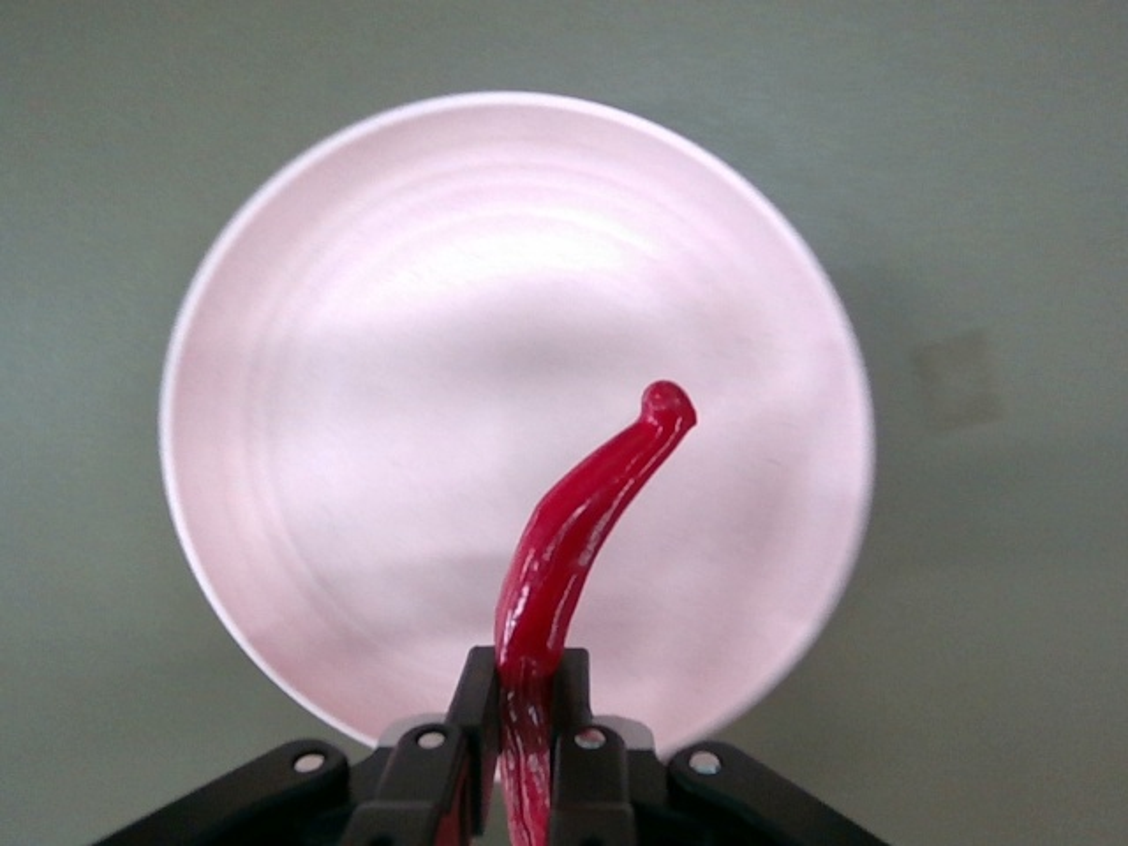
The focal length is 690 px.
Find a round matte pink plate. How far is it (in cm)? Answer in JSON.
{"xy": [448, 300], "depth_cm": 20.1}
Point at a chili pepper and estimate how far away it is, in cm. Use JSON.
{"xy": [577, 512], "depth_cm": 13.9}
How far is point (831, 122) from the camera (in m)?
0.192
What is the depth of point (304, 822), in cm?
10.5
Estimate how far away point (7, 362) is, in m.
0.216
